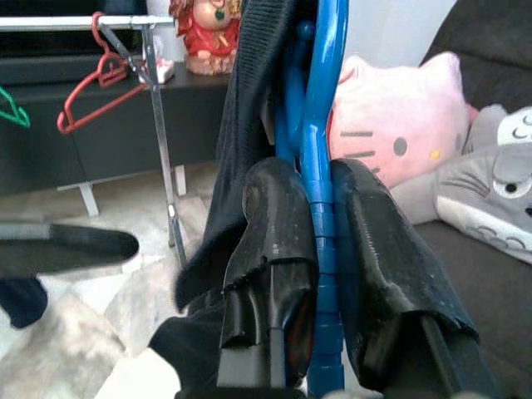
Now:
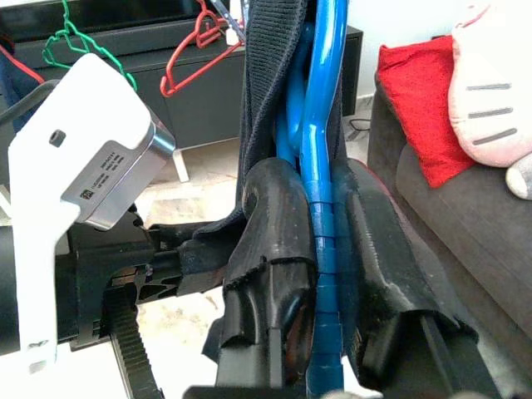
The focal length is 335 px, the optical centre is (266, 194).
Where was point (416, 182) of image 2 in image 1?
hidden
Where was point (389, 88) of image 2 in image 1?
hidden
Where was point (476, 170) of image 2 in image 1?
hidden
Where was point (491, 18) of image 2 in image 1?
[356, 79]
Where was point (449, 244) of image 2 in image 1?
hidden
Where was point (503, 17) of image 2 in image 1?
[364, 79]
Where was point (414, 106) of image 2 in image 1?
hidden
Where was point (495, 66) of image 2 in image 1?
[361, 117]
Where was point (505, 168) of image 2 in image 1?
hidden
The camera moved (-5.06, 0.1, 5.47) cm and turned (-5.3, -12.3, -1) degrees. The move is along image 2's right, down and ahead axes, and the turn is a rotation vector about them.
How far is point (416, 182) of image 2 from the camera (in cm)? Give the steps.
Same point in image 1: hidden, so can't triangulate
Depth by eye ≈ 78.5 cm
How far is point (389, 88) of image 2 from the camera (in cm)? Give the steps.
Same point in image 1: hidden, so can't triangulate
Depth by eye ≈ 75.6 cm
